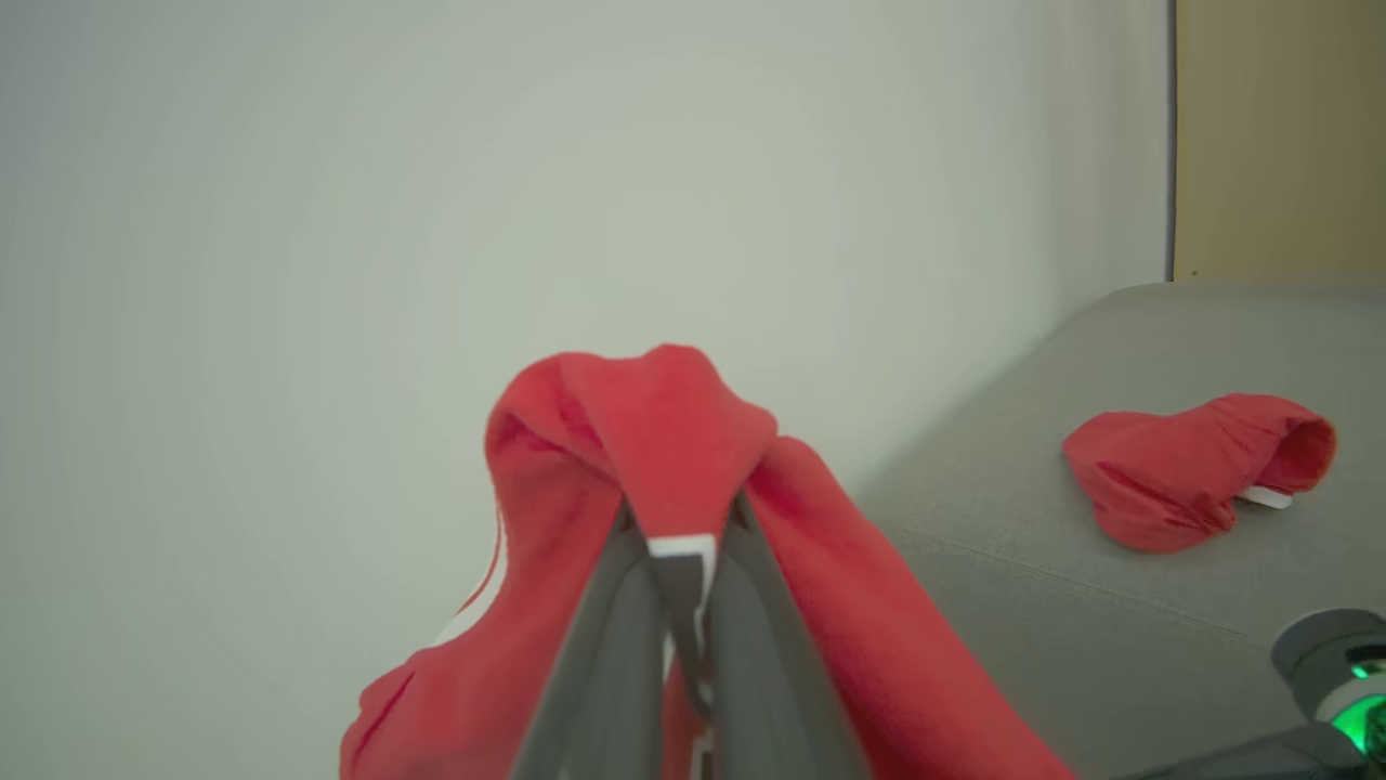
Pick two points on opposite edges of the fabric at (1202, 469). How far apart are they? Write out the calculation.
Physical size ~ 10.5 cm
Edge pixels: (1194, 408), (1212, 535)
Apparent size = sqrt((1212 - 1194)**2 + (535 - 408)**2) = 128 px
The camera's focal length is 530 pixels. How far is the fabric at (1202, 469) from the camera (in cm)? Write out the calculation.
Distance from the camera = focal length * physical size / apparent size = 530 * 10.5 / 128 = 43.5 cm
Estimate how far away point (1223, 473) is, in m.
0.388
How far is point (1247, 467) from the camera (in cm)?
38.1
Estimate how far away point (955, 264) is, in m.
0.769
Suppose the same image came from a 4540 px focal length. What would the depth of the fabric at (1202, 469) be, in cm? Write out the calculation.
Distance from the camera = focal length * physical size / apparent size = 4540 * 10.5 / 128 = 372.4 cm
